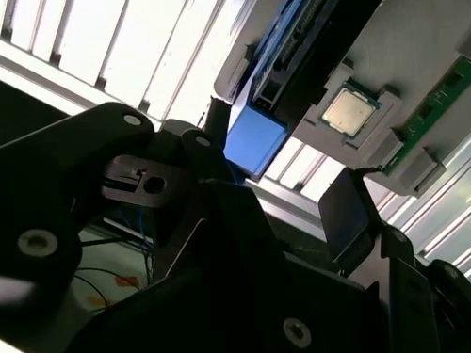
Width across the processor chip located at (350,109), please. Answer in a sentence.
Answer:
The processor chip located at (350,109) measures 3 cm across.
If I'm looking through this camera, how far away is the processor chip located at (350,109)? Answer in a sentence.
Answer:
The depth of the processor chip located at (350,109) is 29 cm.
